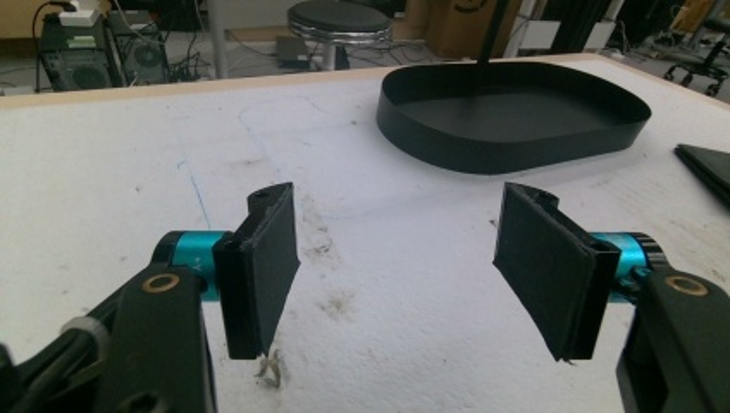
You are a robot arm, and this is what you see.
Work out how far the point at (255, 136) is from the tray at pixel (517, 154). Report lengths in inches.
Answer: Looks like 8.2 inches.
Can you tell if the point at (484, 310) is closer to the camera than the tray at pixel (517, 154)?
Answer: yes
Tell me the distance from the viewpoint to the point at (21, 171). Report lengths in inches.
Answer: Roughly 9.4 inches from the viewpoint.
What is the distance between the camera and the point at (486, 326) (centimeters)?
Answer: About 19.0 centimeters.
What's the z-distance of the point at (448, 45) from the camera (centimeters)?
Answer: 249.4 centimeters or so.
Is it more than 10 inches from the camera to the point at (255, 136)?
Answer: yes
